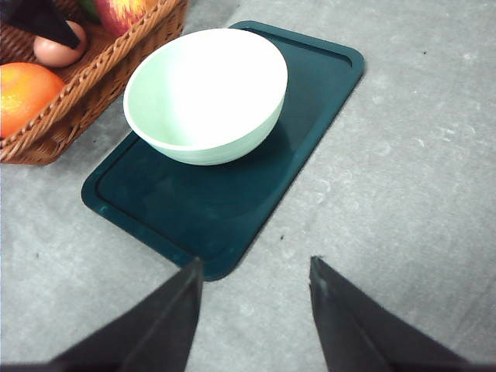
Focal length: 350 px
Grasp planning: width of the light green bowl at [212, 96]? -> 0.126 m.
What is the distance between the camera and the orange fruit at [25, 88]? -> 0.304 m.
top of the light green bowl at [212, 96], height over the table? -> 0.064 m.
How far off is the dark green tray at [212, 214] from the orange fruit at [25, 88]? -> 0.196 m.
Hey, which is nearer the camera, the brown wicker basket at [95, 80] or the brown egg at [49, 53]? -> The brown wicker basket.
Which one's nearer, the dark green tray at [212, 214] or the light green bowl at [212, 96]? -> The dark green tray.
